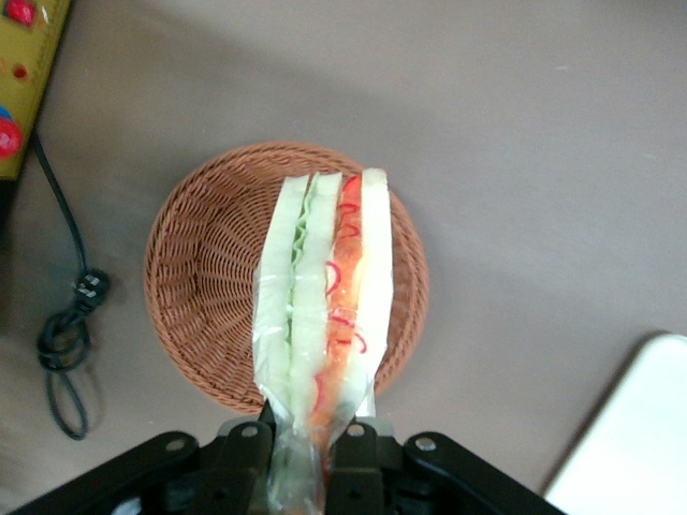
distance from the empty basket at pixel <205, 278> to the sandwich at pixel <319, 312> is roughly 37.0 cm
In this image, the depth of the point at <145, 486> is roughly 9.6 cm.
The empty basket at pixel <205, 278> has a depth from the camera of 47.0 cm.
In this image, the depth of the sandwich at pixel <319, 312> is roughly 13.2 cm.
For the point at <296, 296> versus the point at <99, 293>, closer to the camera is the point at <296, 296>.
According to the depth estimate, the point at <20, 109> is 43.3 cm from the camera.
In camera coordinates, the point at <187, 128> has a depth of 45.5 cm.
